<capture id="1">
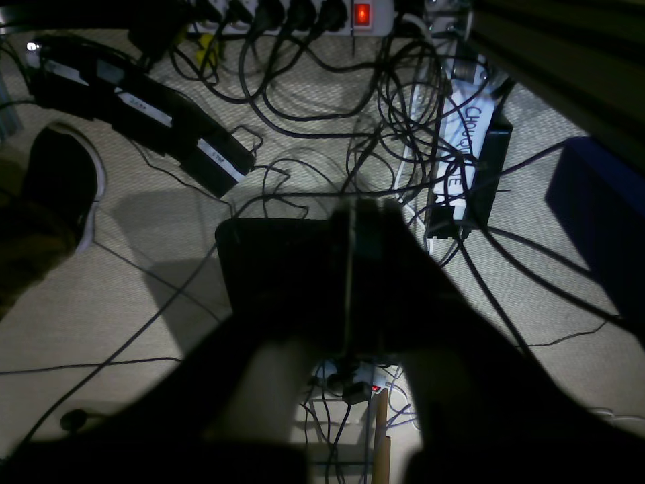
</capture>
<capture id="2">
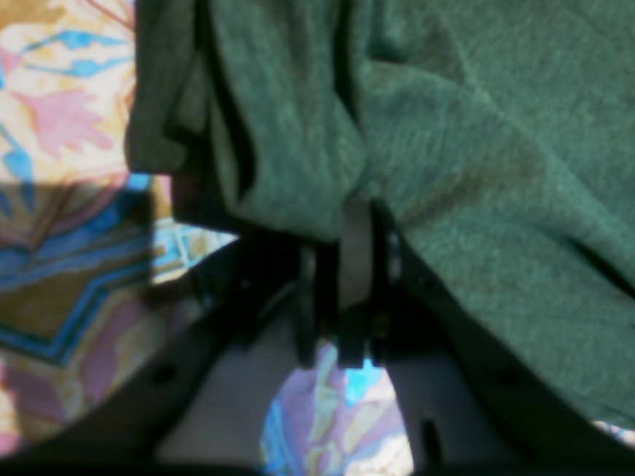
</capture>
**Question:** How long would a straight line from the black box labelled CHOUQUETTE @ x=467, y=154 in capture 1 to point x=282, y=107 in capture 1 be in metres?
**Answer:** 0.333

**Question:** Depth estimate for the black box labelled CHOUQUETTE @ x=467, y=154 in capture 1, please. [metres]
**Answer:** 0.596

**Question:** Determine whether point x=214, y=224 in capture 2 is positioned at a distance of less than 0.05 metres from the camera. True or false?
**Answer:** false

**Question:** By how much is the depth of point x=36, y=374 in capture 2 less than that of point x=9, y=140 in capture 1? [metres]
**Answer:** 0.685

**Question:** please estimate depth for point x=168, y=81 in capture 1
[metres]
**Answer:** 0.667

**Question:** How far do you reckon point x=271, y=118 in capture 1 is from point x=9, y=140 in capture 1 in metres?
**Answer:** 0.526

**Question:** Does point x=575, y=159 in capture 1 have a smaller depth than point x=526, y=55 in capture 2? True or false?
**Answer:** false

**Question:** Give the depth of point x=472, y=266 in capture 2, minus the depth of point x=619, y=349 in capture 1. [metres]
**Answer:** -0.755

